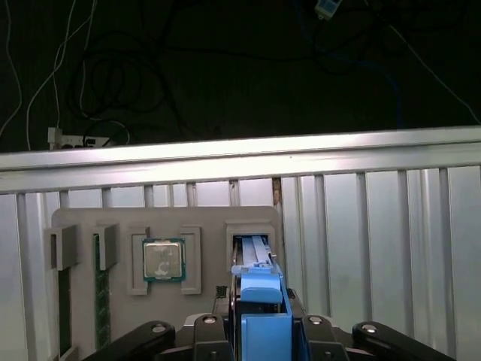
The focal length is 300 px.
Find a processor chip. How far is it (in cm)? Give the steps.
Pixel: (164, 259)
Edges: (163, 239), (164, 280)
Size in pixels = sqrt((164 - 163)^2 + (280 - 239)^2) = 41 px
True size ≈ 3.5 cm
Distance from the camera = focal length * true size / size in pixels = 300 * 3.5 / 41 = 25.6 cm
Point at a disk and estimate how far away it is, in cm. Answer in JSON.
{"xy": [255, 273], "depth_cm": 14.4}
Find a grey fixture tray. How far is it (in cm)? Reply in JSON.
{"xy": [204, 218], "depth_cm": 26.9}
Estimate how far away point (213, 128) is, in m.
1.11
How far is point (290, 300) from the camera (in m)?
0.13
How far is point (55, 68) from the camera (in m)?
1.10
